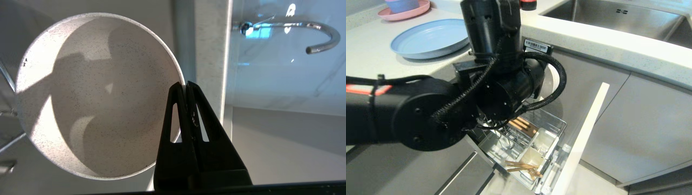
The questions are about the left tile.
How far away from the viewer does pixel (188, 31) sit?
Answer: 22.8 cm.
